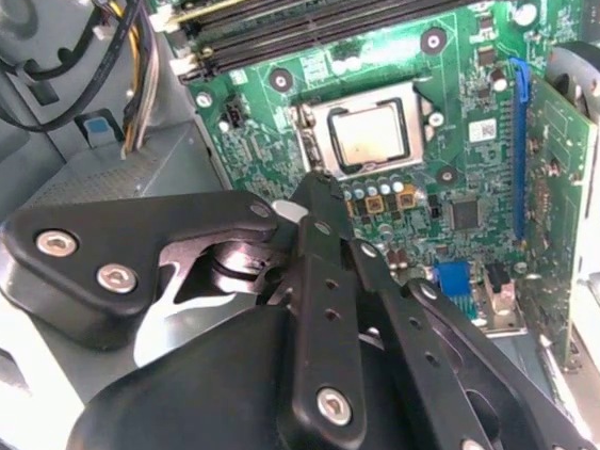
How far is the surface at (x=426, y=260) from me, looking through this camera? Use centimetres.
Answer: around 28.3 centimetres
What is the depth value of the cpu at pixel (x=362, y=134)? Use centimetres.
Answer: around 22.4 centimetres
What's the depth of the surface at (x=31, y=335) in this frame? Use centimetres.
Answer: around 6.8 centimetres
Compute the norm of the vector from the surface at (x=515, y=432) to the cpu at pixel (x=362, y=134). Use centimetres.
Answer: around 16.4 centimetres
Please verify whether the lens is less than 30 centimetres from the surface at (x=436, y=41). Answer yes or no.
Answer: yes
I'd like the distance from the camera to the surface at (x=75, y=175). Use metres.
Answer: around 0.236 metres
